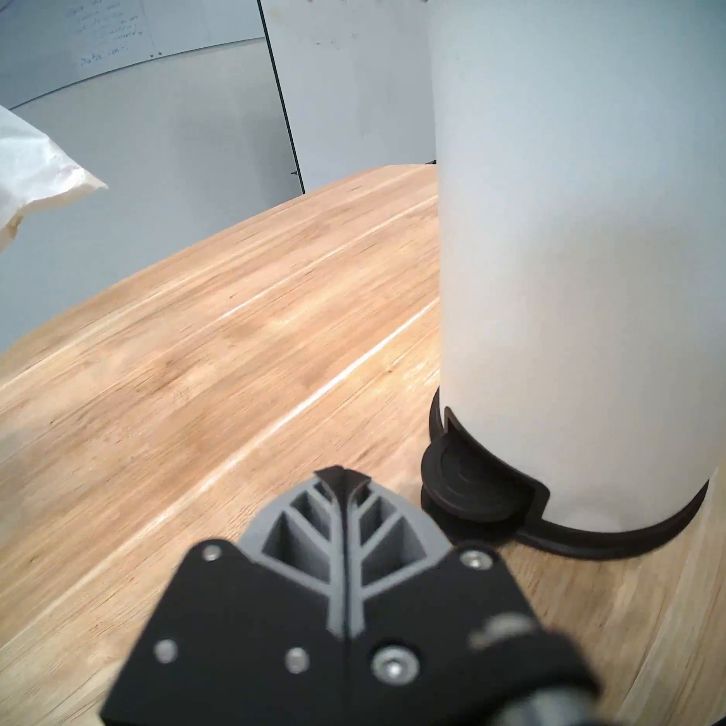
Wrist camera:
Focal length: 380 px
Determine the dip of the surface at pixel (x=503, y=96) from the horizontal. 89°
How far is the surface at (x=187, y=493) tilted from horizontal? 0°
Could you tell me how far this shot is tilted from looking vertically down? 51°
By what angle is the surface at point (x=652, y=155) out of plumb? 0°
